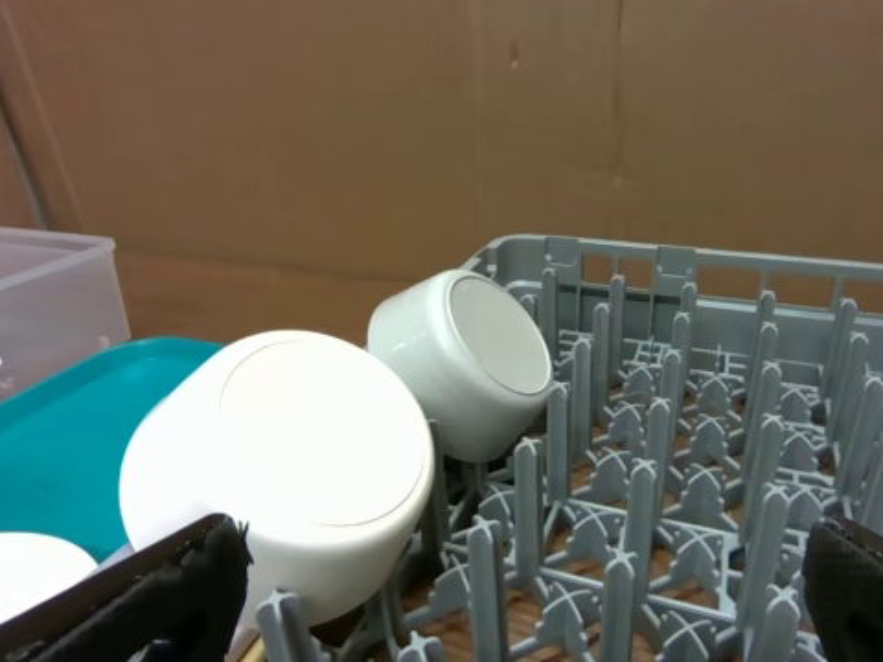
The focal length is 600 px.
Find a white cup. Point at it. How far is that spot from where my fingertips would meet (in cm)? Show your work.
Where the fingertips would meet: at (523, 547), depth ~ 9.5 cm
White cup: at (282, 442), depth ~ 21.5 cm
Forward = object depth - fingertip depth = 21.5 - 9.5 = 12.0 cm
Right of the fingertips ~ -8.7 cm
Down from the fingertips ~ 0.6 cm
Total distance = sqrt(forward**2 + right**2 + down**2) = sqrt(12.0**2 + (-8.7)**2 + 0.6**2) = 14.8 cm
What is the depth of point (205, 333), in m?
0.592
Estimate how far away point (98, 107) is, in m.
0.777
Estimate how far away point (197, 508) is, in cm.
19.0
